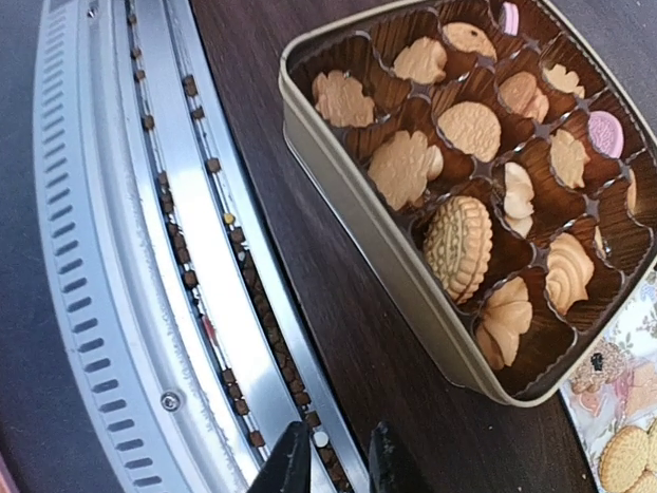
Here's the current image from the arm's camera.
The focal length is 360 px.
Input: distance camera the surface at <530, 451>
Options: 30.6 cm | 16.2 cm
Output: 16.2 cm
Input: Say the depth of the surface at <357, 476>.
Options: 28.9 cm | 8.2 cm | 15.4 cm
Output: 15.4 cm
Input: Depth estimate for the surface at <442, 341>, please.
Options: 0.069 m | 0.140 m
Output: 0.140 m
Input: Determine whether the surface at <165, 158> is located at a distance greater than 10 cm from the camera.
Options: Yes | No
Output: Yes
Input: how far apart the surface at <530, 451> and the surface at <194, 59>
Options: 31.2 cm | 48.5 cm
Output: 31.2 cm
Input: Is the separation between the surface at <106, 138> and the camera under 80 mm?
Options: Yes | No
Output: No
